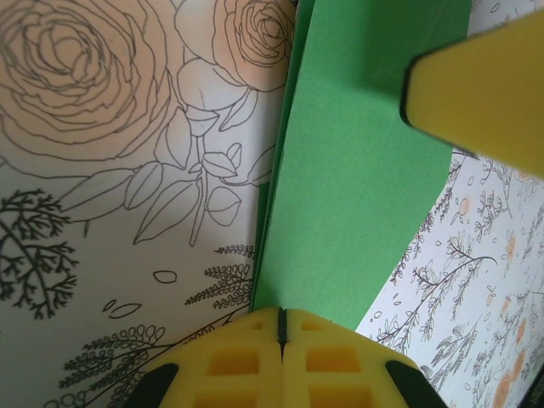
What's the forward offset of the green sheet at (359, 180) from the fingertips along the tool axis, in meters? Around 0.031m to go.
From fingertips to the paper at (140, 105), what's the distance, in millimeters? Roughly 67mm.
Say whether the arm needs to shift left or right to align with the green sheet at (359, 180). From what I can see, right.
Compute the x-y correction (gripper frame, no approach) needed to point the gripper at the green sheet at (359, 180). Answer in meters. It's 0.026m to the right and 0.032m up.
